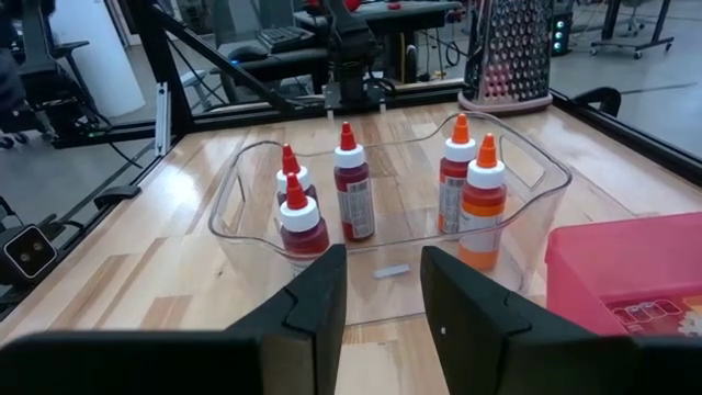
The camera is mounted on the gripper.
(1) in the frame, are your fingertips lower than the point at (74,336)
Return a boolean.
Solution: False
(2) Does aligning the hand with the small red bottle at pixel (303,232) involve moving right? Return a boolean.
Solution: False
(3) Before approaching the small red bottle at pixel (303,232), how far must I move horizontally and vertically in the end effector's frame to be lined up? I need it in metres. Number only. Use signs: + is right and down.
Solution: [-0.045, 0.056]
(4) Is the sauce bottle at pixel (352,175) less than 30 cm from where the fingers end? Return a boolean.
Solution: True
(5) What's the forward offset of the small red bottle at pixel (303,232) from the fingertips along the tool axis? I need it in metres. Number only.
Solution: 0.135
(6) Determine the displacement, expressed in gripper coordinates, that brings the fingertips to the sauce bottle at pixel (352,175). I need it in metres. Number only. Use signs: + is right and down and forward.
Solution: [-0.010, 0.037, 0.214]
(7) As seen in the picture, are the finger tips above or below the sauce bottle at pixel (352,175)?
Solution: Below
